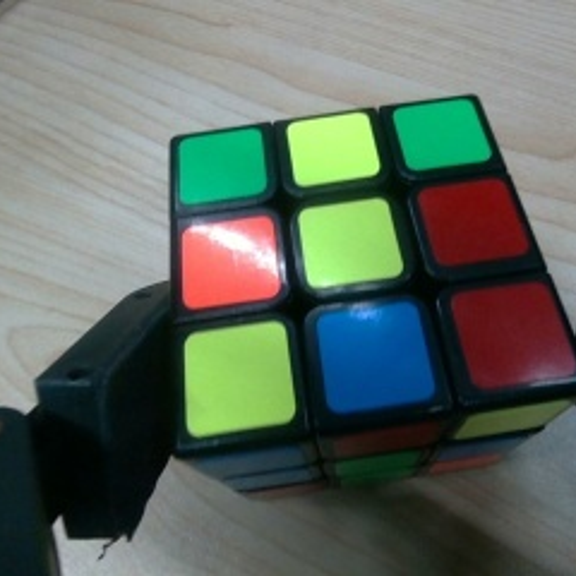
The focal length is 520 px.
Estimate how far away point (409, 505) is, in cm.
11.4
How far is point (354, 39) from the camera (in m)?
0.185
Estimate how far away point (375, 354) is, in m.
0.067
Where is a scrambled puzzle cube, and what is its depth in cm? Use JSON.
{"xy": [373, 361], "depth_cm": 6.6}
